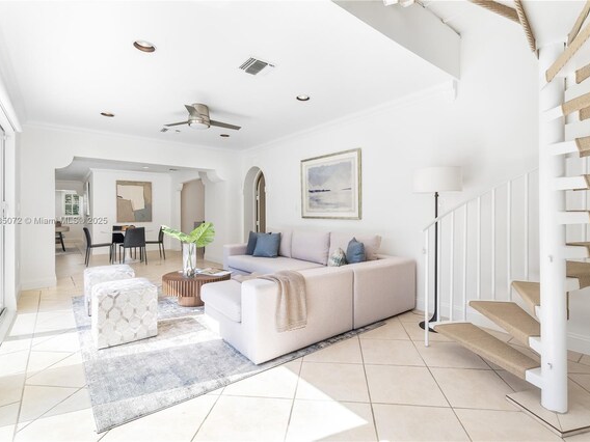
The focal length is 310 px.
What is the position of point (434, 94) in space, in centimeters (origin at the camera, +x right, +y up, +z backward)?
(156, 141, -346)

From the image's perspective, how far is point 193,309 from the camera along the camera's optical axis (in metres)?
3.71

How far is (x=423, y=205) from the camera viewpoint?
3606mm

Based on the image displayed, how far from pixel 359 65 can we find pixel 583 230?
7.64 ft

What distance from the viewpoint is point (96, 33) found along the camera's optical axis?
2511 mm

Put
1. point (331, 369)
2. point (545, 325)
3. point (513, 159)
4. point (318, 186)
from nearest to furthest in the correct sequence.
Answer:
point (545, 325)
point (331, 369)
point (513, 159)
point (318, 186)

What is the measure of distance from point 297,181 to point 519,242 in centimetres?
350

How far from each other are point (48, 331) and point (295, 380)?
2.53m

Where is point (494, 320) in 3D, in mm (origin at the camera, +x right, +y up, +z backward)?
(1397, -692, -2144)

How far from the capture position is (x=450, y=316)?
10.4 feet

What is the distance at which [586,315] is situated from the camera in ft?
7.99

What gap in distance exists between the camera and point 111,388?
6.78 feet

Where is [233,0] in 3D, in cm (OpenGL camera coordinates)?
(-41, 147, -211)

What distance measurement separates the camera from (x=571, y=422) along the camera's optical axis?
161 cm

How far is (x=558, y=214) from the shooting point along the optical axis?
170 cm

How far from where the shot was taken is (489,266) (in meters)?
3.05

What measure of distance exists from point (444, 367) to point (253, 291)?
1509mm

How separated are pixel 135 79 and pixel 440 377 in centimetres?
388

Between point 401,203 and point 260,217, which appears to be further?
point 260,217

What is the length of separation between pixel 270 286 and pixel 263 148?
14.5ft

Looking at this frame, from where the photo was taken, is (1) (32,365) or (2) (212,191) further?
(2) (212,191)

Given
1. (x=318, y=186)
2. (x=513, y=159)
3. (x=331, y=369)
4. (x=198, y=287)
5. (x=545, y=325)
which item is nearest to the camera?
(x=545, y=325)

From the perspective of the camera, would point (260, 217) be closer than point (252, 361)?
No
